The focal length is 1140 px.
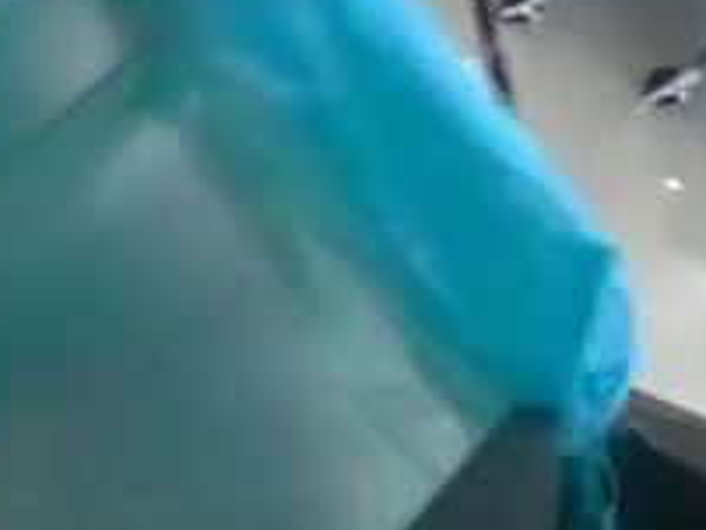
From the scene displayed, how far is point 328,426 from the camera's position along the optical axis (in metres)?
0.119

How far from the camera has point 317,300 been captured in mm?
119

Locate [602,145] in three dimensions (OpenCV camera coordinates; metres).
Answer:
(0.656, -0.312, 2.920)

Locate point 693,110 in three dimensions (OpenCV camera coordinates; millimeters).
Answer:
(1061, -479, 3434)

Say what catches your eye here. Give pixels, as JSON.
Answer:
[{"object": "film", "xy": [40, 489]}]

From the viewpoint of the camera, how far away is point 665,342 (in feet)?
8.144

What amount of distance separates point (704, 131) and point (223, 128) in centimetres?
347.4

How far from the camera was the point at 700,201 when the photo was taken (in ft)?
10.103

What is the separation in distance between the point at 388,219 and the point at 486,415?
2.2 centimetres

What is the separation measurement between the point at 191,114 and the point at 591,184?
2.704 m

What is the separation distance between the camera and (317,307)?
0.119 meters

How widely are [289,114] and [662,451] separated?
0.176 feet

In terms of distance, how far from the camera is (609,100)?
3.122 metres

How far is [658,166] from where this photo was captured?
9.960ft

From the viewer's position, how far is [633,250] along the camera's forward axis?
2668 mm
